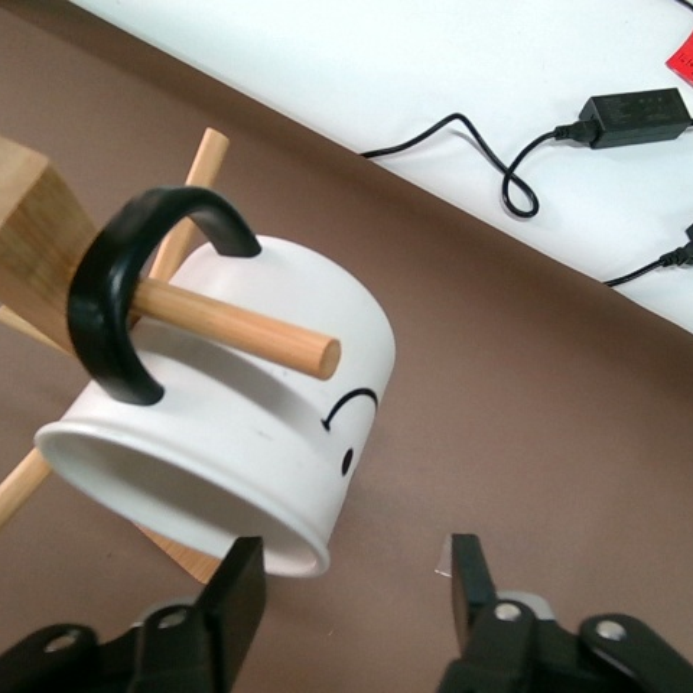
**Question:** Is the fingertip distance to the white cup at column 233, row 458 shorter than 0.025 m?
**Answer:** no

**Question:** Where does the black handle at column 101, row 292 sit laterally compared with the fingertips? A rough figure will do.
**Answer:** Just about 5 cm to the left.

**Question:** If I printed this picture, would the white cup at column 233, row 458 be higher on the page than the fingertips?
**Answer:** Yes.

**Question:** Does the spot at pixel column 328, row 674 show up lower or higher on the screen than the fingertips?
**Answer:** The spot at pixel column 328, row 674 is lower in the photo.

